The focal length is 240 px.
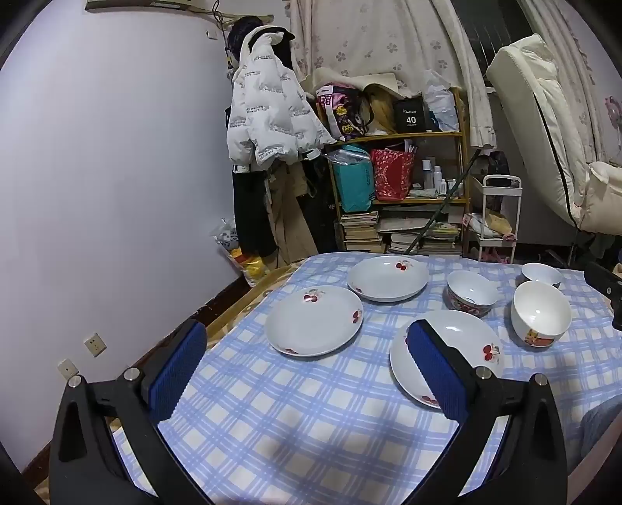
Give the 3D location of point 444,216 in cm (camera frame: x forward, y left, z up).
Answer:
(109.5, -70.8, 19.3)

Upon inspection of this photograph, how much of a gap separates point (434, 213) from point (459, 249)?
0.24 meters

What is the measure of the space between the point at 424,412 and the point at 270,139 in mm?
908

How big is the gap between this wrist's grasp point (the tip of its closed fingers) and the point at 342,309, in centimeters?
35.0

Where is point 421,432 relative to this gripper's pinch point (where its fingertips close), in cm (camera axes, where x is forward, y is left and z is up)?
(8.0, -14.2, -18.9)

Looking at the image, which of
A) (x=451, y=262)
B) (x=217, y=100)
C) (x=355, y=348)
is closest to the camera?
(x=355, y=348)

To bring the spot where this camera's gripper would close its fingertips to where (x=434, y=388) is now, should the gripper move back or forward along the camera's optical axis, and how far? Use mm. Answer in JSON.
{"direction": "back", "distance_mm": 59}

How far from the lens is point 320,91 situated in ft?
3.22

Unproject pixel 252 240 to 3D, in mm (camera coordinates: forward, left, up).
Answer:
(1200, 280, 66)

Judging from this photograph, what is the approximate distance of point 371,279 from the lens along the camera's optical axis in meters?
0.55

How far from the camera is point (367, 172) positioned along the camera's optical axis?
3.490ft

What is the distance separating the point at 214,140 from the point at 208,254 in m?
0.66

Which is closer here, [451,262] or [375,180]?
[451,262]

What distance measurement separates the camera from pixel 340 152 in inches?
42.01

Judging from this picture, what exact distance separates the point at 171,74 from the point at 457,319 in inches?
61.76

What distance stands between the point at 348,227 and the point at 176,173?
937mm

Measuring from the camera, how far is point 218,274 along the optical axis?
1301mm

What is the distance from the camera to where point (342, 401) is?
288 millimetres

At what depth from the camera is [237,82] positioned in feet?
2.82

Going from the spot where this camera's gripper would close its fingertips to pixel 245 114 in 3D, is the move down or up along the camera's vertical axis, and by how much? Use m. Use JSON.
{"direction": "up", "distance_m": 0.587}

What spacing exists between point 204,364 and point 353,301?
0.32 meters

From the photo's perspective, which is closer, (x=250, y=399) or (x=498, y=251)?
(x=250, y=399)

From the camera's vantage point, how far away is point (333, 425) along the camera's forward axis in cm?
25.5

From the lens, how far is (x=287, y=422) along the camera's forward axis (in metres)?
0.27

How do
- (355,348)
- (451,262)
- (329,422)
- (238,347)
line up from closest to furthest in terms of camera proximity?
1. (329,422)
2. (355,348)
3. (238,347)
4. (451,262)

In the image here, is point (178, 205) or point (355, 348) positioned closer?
point (355, 348)

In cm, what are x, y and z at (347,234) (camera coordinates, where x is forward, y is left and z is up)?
(125.9, -20.9, 9.8)
